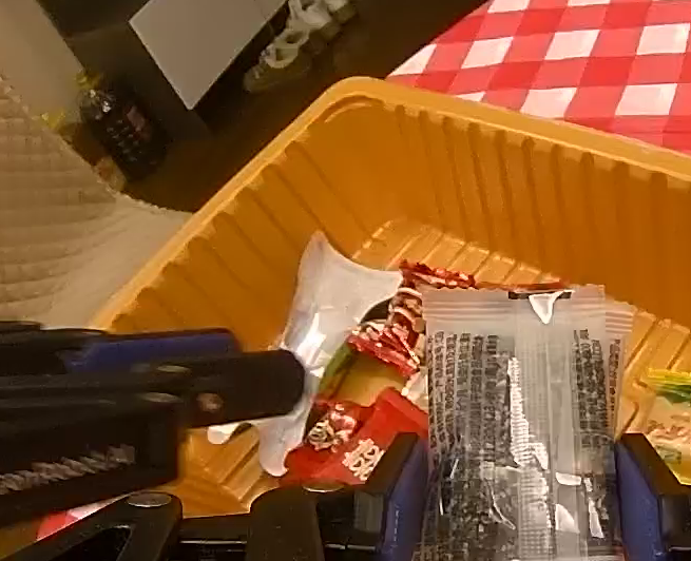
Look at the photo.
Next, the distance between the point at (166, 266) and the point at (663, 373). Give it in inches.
8.4

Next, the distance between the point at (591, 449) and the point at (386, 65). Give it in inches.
78.1

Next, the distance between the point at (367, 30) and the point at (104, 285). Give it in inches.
53.0

